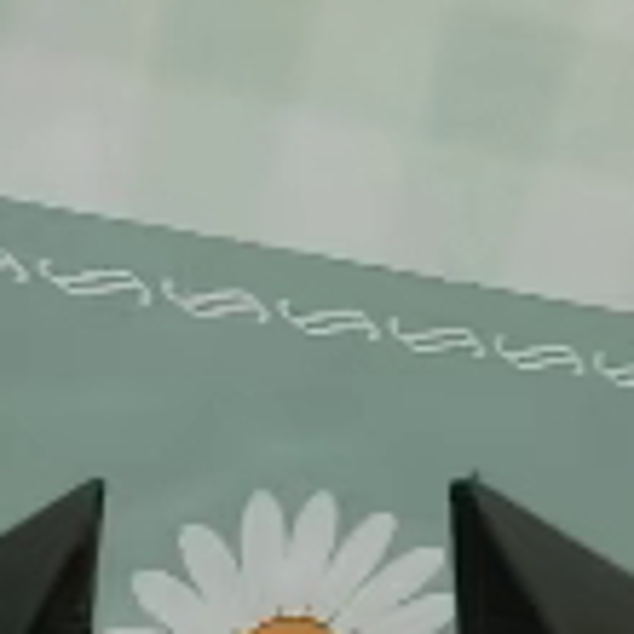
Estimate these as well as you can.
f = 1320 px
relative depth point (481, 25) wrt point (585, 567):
0.220 meters
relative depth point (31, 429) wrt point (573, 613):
0.234 meters
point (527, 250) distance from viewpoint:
0.413 meters
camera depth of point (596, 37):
0.395 meters
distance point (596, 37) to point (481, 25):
0.038 meters
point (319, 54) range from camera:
0.372 meters
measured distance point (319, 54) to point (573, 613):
0.249 meters
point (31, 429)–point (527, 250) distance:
0.160 meters
